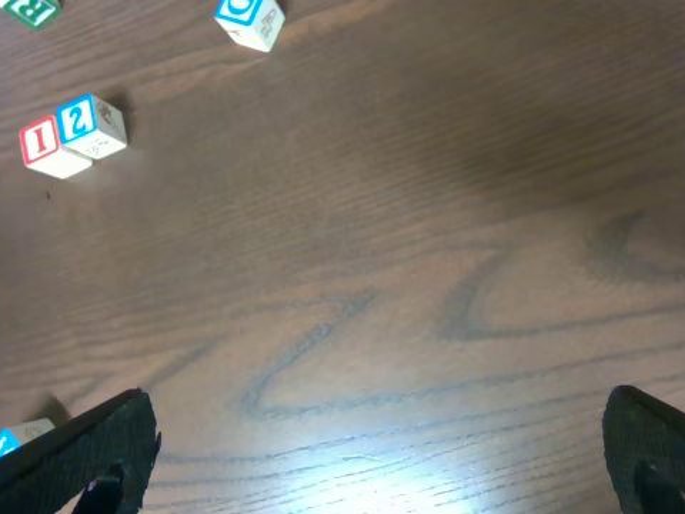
Input: Could you figure out which of pixel (134, 313) and pixel (540, 146) is farther away?
Output: pixel (134, 313)
Input: Could you figure out which of pixel (540, 444) and pixel (10, 406) is farther away?
Output: pixel (10, 406)
Input: Could you figure out which of pixel (306, 490) and pixel (171, 186) is farther away?
Output: pixel (171, 186)
Input: need distance pixel (134, 313) to pixel (384, 381)
Output: ~179 mm
Input: Calculate the distance from pixel (306, 490) to pixel (540, 146).
Output: ~249 mm
Input: Report the depth value at pixel (384, 381).
Output: ~274 mm
Input: What's the spatial distance between pixel (540, 444) and pixel (171, 186)?
Output: ~288 mm
